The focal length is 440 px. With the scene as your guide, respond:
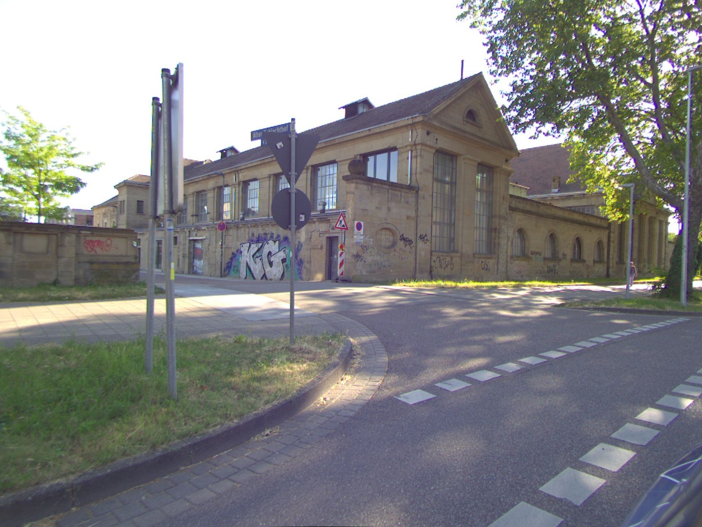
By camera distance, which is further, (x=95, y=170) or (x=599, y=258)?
(x=599, y=258)

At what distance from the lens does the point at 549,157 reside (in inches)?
2097

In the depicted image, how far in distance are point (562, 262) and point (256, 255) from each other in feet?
77.1

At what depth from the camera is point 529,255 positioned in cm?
3033

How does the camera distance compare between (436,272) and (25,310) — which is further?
(436,272)

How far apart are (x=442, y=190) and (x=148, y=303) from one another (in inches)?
703

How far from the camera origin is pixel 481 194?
1043 inches

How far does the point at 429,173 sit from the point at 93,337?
18593 mm

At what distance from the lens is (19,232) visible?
10.7 m

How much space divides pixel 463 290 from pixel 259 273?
12443mm

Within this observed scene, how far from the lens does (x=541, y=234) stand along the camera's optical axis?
3168 cm

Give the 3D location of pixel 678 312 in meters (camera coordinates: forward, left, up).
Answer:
(14.60, -10.46, -1.49)

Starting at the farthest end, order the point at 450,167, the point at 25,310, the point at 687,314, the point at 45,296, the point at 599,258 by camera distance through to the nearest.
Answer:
the point at 599,258 → the point at 450,167 → the point at 687,314 → the point at 45,296 → the point at 25,310

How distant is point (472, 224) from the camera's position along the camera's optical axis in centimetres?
2512

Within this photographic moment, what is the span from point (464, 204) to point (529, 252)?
898 centimetres

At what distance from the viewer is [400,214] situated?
21.0 m

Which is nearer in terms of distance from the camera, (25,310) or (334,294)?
(25,310)

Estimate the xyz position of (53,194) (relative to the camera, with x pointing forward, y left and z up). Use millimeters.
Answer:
(18019, 12806, 2864)

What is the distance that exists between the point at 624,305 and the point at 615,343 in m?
7.10

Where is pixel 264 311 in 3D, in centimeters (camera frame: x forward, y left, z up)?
(914, 184, -98)

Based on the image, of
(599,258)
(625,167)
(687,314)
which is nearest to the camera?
(687,314)

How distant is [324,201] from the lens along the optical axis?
23.9 meters

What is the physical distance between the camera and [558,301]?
15.1 metres
